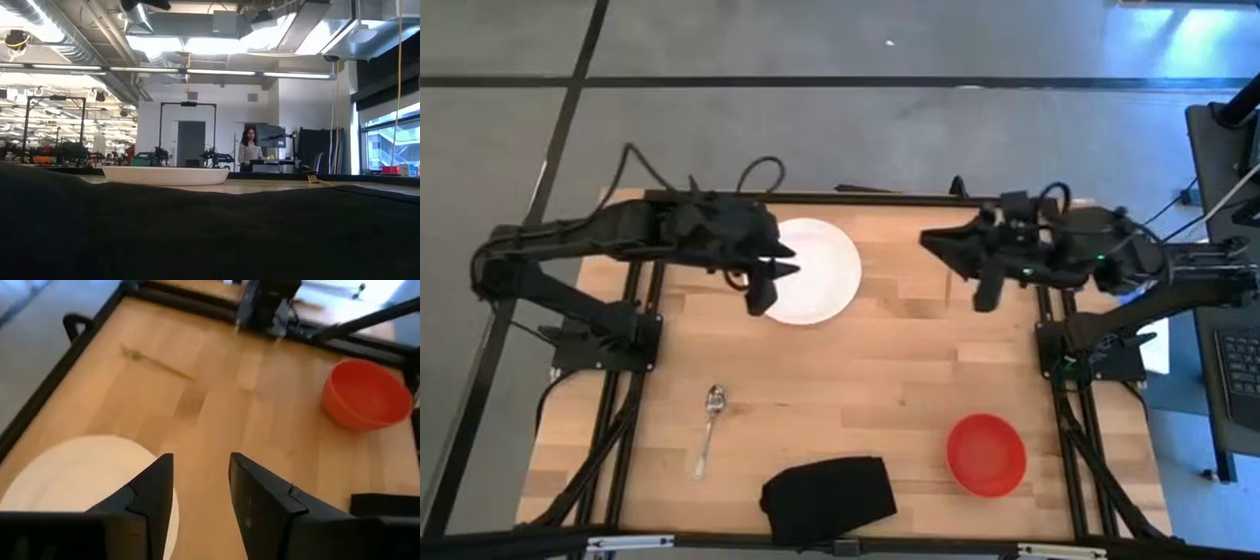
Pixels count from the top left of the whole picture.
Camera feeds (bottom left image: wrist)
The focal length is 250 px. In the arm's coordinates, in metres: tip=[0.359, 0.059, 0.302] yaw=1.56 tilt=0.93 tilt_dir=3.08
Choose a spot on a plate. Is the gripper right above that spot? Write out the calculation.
Plate: at (76, 486)
Spot straight below the gripper: (172, 550)
Error right in the picture ≈ -0.157 m
Error up in the picture ≈ 0.091 m
Picture right, in the arm's axes = (cos(yaw), sin(yaw)) = (cos(1.56), sin(1.56)) = (0.011, 1.000)
Picture up, in the arm's axes = (-sin(yaw), cos(yaw)) = (-1.000, 0.011)
Move = error right · picture right + error up · picture up = -0.157 · (0.011, 1.000) + 0.091 · (-1.000, 0.011) = (-0.093, -0.156) m
Target = tip + move = (0.359, 0.059) + (-0.093, -0.156) = (0.266, -0.097) m
Distance to move = √((-0.093)² + (-0.156)²) = 0.182 m
Lined up (within 0.02 m)? 0.182 ≥ 0.02, so no
